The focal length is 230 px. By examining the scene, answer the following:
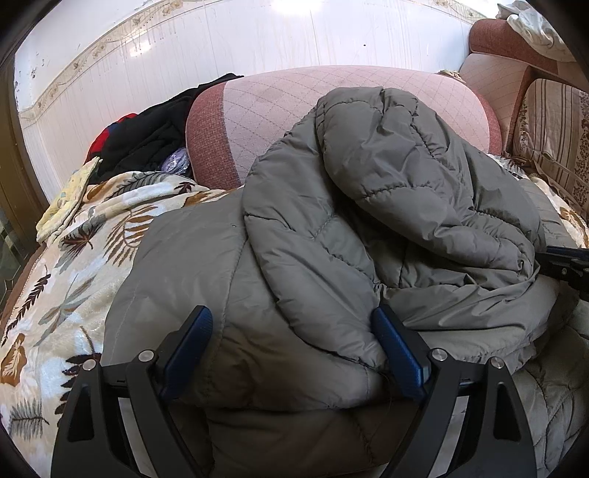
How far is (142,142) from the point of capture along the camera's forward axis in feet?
1.384

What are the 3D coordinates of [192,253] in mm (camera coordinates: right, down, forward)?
(-66, 5, 137)

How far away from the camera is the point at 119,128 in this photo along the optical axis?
434 millimetres

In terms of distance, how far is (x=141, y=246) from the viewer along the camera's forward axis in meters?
0.167

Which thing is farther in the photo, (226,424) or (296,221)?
(296,221)

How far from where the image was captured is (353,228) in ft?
0.425

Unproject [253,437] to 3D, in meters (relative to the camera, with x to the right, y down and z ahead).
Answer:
(-0.016, 0.080, 0.068)

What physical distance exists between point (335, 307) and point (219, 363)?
5.8cm

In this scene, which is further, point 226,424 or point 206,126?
point 206,126

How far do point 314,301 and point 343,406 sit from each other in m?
0.047

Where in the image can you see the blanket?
(73, 257)

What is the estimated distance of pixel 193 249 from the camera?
0.459ft

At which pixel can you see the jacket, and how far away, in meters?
(368, 227), 0.125 meters

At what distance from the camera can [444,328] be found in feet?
0.287

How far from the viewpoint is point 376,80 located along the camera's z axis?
346 mm

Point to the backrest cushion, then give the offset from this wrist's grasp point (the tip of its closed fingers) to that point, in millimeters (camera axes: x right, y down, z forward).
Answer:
(295, 99), offset (4, -298, 212)

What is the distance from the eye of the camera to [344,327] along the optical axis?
87 millimetres

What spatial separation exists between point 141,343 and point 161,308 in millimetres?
24

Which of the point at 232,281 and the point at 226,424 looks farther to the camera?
the point at 232,281

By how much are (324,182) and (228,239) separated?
70mm
